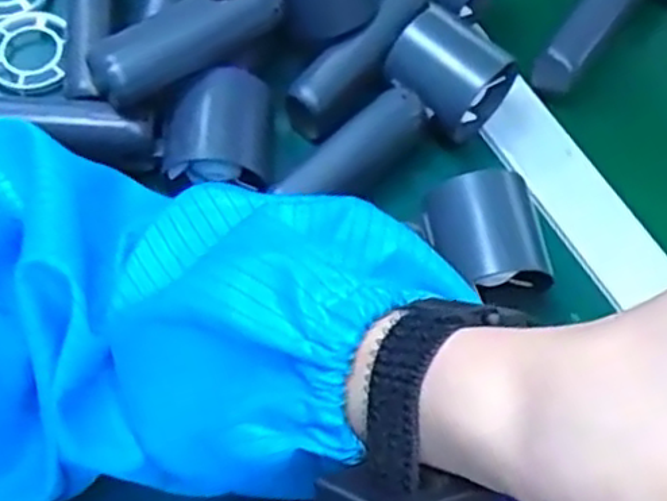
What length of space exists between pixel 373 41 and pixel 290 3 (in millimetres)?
49

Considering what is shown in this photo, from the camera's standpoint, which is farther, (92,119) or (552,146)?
(552,146)

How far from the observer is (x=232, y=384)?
24.1cm

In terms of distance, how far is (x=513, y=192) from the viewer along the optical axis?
399mm

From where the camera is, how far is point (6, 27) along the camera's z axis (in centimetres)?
45.8

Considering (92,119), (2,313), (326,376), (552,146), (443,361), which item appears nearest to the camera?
(443,361)

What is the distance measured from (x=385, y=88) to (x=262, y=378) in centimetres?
23.6

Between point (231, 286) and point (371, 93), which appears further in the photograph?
point (371, 93)

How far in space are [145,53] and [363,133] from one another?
11.2 centimetres

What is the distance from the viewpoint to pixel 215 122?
419 mm

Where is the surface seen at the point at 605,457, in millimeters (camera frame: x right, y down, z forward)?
(50, 38, 155)

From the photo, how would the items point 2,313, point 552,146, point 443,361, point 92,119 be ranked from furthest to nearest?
point 552,146, point 92,119, point 2,313, point 443,361

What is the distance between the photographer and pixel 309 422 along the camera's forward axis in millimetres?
232

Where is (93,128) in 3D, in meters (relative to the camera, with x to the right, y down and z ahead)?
(-0.116, -0.059, 0.404)

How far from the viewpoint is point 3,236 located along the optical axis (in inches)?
11.48

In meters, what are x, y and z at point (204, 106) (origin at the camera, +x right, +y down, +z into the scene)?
(-0.063, -0.070, 0.406)

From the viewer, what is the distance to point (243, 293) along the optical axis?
23.5 centimetres

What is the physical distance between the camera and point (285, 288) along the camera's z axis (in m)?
0.232

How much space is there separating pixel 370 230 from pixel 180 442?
3.58 inches

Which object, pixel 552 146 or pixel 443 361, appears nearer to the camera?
pixel 443 361

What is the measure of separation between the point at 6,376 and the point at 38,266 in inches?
1.47

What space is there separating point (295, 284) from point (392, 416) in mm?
46

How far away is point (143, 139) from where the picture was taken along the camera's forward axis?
1.338 feet
